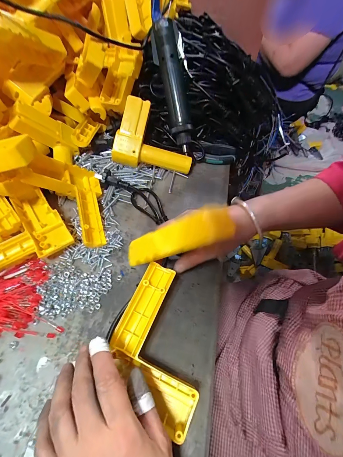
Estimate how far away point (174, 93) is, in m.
0.402
